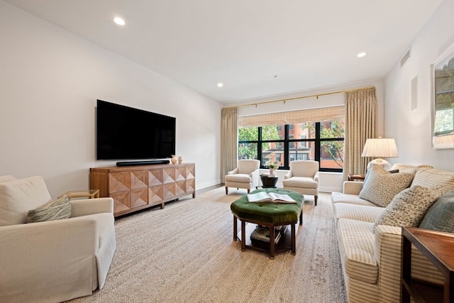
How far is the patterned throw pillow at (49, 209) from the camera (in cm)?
146.5
